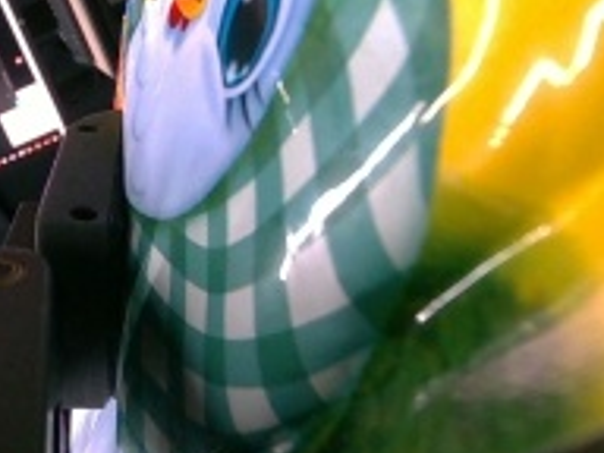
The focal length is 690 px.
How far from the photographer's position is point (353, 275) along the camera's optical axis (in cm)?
6.4

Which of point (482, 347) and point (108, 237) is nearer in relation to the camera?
point (482, 347)

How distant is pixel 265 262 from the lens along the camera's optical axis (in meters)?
0.07

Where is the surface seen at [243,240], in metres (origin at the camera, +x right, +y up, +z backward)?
(-0.006, -0.001, -0.074)

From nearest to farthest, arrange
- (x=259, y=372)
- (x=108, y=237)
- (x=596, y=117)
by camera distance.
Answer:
(x=596, y=117)
(x=259, y=372)
(x=108, y=237)

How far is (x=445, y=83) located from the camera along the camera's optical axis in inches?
2.22

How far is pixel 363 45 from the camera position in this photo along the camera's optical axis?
0.06 meters

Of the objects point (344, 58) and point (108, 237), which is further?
point (108, 237)

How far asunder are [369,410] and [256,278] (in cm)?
1.7

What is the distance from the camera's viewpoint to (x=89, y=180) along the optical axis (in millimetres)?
105

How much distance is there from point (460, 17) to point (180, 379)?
0.05 m

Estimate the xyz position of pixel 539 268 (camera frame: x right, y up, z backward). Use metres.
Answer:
(0.018, -0.003, -0.057)

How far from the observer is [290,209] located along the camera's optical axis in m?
0.07

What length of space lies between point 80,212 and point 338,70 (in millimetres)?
51

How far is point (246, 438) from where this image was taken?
0.08m

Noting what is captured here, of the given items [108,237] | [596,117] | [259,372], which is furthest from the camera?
[108,237]

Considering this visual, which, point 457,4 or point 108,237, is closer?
point 457,4

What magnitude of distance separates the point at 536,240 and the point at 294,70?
2.7cm

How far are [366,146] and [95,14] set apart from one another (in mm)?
1283

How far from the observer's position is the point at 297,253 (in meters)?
0.07

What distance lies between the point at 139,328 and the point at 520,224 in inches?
2.11

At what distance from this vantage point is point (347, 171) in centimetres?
6.4

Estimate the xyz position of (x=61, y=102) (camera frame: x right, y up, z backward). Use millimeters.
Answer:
(-628, 324, -1697)
